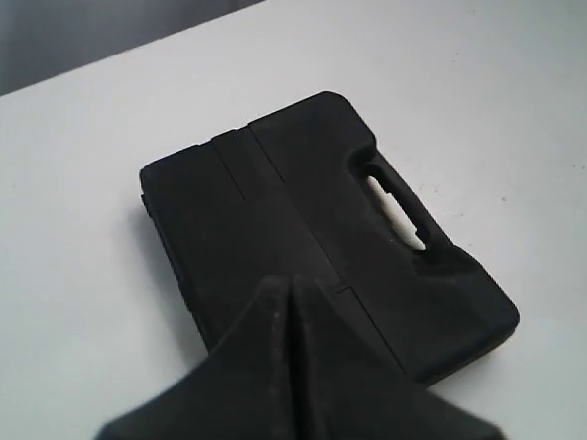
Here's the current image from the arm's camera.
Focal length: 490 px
Prompt: Which is closer: the surface at (11, 159), the surface at (52, 392)?
Response: I'd say the surface at (52, 392).

Prompt: Which is closer: the surface at (433, 54), the surface at (395, 296)?
Response: I'd say the surface at (395, 296).

Prompt: Which is closer: the surface at (366, 289), the surface at (579, 261)?
Response: I'd say the surface at (366, 289).

Prompt: How much distance lies between the surface at (395, 296) and the surface at (433, 54), point to point? [centimeters] Roughly is fine.
Response: Around 33 centimeters.

